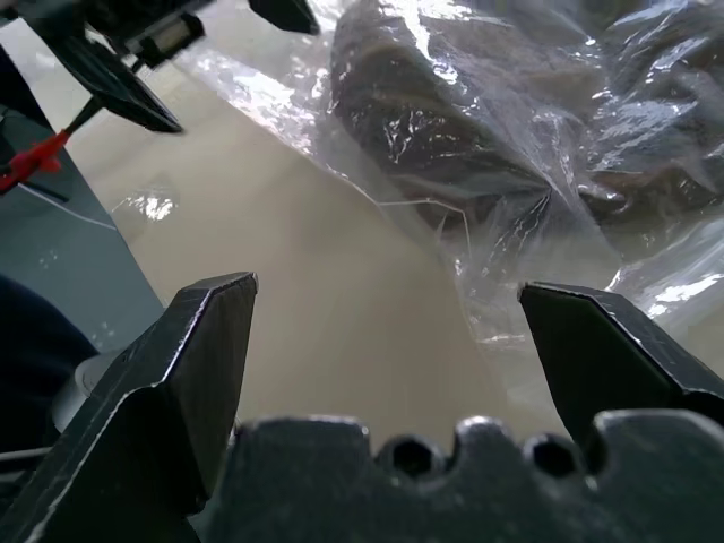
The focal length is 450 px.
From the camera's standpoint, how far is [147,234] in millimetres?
278

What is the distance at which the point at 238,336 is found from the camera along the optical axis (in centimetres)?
8.8

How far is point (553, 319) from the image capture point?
0.285 feet

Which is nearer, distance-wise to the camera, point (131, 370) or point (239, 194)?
point (131, 370)

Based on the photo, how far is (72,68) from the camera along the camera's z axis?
19.3 centimetres

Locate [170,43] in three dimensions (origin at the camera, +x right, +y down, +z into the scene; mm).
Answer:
(-88, -107, 208)

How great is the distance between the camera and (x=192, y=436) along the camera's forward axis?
61mm

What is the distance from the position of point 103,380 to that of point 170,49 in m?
0.198

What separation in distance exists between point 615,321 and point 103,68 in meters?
0.215

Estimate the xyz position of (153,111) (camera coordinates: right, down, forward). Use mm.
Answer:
(-92, -72, 199)

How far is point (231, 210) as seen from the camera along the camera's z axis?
0.262m

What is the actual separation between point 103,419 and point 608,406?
0.073 meters

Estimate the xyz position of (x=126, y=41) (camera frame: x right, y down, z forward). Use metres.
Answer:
(-0.103, -0.103, 0.198)

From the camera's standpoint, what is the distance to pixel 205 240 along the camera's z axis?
0.846ft

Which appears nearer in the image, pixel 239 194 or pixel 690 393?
pixel 690 393

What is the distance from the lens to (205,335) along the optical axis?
69 mm

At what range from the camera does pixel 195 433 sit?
62 mm

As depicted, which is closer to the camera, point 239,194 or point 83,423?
point 83,423

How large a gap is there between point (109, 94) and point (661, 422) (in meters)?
0.221

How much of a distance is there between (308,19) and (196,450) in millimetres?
226

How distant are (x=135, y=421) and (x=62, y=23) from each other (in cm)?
20.7
